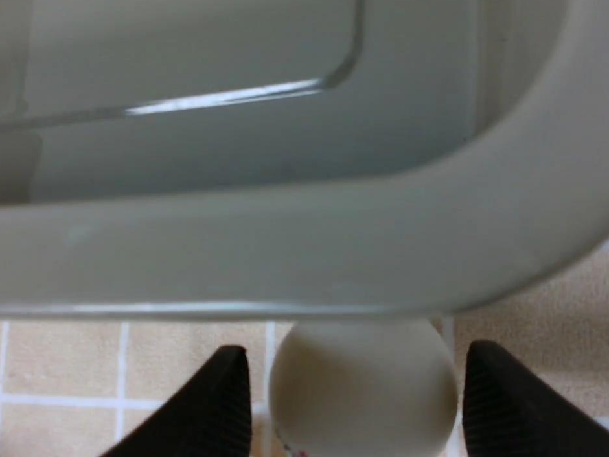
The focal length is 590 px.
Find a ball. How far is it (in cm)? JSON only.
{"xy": [363, 380], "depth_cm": 10.7}
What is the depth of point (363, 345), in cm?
10.9
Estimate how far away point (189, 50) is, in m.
0.181
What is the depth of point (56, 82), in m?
0.197
